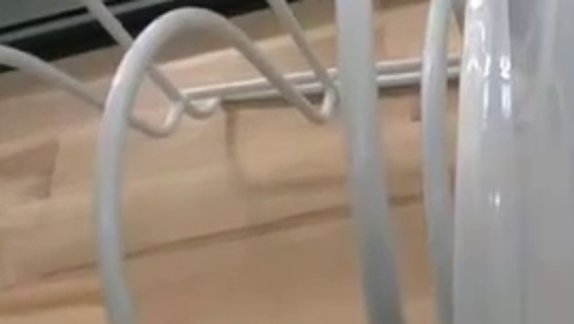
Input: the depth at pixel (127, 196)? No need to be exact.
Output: 35cm.
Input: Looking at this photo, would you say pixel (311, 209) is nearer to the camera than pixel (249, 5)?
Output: Yes.
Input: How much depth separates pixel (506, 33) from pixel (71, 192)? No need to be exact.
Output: 29cm.
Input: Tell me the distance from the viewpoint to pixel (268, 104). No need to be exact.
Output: 35cm.
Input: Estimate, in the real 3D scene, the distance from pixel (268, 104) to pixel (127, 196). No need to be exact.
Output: 8cm.
